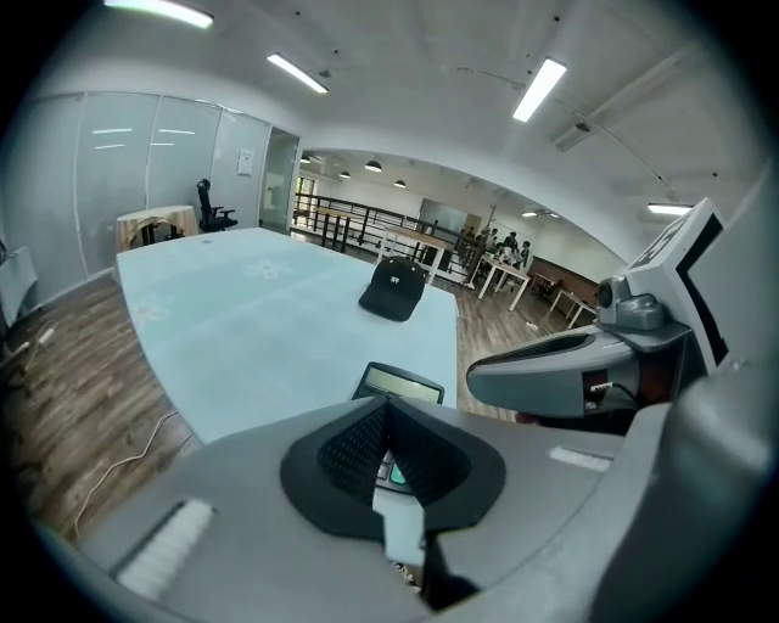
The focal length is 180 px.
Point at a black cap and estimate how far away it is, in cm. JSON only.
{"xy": [392, 288], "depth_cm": 50.8}
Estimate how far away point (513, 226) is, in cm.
458.5
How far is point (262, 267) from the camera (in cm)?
51.0
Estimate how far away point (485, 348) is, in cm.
182.4
